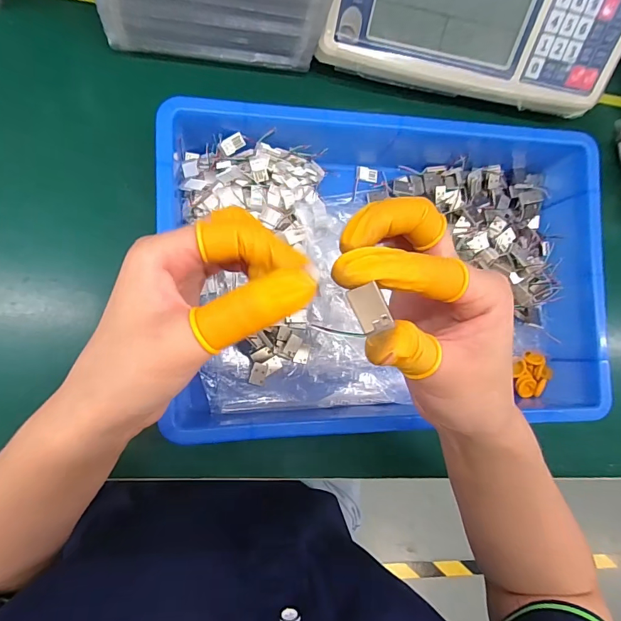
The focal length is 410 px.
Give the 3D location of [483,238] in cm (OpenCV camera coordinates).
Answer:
(15.3, -6.2, 38.2)

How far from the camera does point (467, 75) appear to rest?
396mm

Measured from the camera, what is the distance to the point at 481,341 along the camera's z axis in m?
0.188

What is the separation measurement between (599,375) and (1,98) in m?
0.537

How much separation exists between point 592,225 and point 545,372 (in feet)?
0.438

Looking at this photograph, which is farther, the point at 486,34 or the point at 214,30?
the point at 486,34

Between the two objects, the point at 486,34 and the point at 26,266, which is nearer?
the point at 26,266

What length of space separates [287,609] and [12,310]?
29.0 cm

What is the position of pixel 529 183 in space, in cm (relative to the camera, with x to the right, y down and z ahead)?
(20.7, -11.9, 41.3)

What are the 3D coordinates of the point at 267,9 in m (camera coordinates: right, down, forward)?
(-0.033, -0.218, 0.315)

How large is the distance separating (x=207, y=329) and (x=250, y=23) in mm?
282

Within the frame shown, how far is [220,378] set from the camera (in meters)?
0.335

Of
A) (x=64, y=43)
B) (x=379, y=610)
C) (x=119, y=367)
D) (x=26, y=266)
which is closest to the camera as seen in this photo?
(x=119, y=367)

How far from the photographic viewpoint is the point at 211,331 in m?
0.151

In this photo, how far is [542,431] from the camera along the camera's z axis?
1.504 ft

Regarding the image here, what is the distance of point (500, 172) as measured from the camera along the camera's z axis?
404mm

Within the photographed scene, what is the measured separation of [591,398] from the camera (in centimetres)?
36.0

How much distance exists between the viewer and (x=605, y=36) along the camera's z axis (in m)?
0.392

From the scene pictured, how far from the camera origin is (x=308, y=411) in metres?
0.349

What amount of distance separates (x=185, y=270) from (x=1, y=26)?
0.327 m

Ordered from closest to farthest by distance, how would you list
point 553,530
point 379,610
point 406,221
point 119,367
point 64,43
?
point 119,367
point 406,221
point 379,610
point 553,530
point 64,43

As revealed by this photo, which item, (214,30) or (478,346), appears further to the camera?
(214,30)

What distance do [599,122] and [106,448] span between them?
0.560m
